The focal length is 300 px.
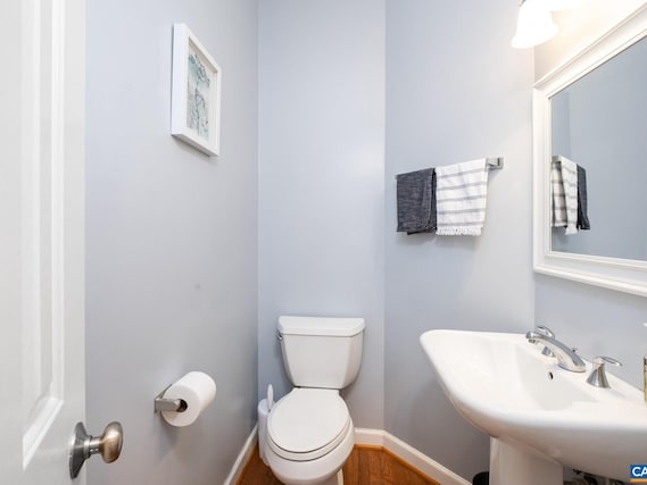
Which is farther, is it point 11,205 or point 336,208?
point 336,208

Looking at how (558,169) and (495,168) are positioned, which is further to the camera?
(495,168)

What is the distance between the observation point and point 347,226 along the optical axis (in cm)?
177

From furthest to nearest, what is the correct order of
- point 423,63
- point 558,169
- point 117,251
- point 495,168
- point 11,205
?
1. point 423,63
2. point 495,168
3. point 558,169
4. point 117,251
5. point 11,205

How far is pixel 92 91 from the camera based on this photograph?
62cm

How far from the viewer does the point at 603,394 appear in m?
0.77

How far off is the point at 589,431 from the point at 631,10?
1023 mm

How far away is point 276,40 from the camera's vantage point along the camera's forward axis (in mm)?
1801

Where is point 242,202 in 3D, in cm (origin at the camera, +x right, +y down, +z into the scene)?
(-43, -21, 156)

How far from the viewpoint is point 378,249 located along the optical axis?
69.0 inches

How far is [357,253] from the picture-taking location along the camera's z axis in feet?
5.79

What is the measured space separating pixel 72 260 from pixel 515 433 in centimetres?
89

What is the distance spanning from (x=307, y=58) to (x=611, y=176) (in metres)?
1.56

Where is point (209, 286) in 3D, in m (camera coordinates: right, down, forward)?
(-0.45, 0.18, 1.17)

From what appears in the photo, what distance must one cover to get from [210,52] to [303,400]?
1.56 metres

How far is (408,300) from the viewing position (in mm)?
1635

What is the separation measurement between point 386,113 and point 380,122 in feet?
0.19

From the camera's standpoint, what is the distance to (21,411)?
28cm

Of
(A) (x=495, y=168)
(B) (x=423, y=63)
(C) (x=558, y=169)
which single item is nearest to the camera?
(C) (x=558, y=169)

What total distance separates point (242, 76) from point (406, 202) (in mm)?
1063

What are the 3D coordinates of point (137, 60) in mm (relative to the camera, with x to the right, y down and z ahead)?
(-483, -470, 751)

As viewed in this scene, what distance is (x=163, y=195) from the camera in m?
0.87

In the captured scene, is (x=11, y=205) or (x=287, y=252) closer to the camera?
(x=11, y=205)
